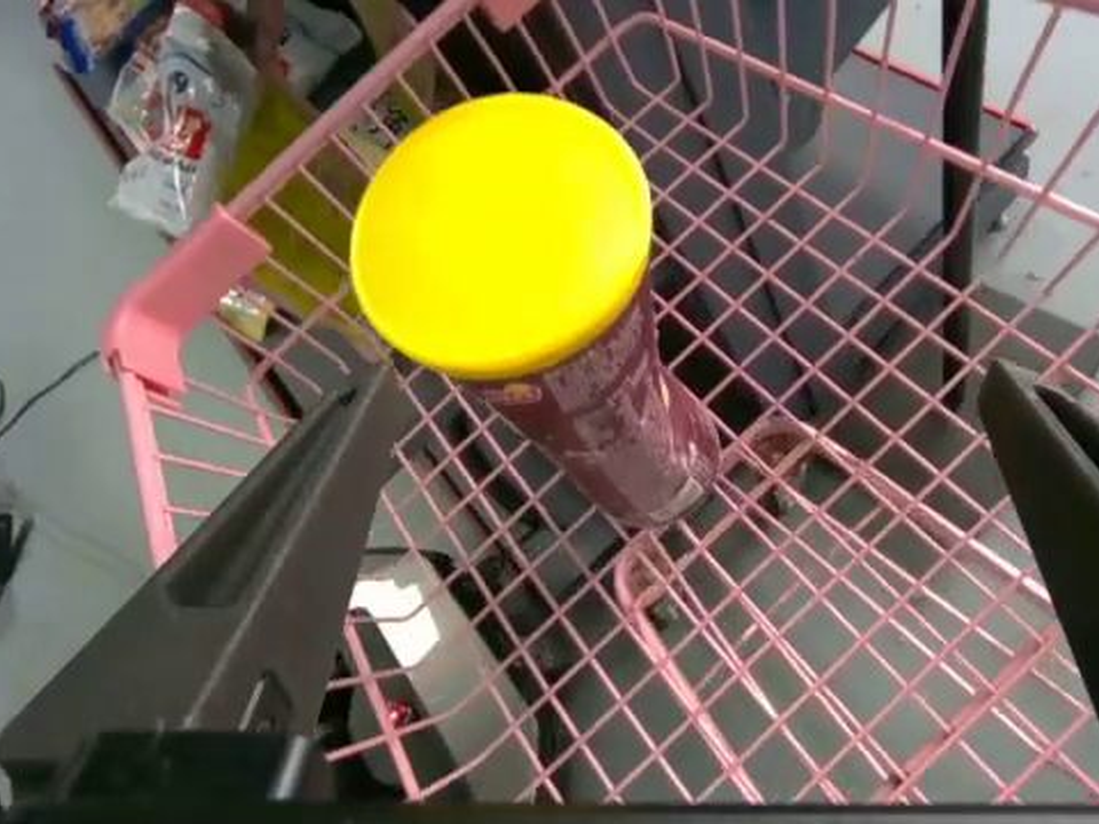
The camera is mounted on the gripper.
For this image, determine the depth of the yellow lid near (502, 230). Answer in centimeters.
16.7 centimeters
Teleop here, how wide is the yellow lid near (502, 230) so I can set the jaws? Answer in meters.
0.069 meters
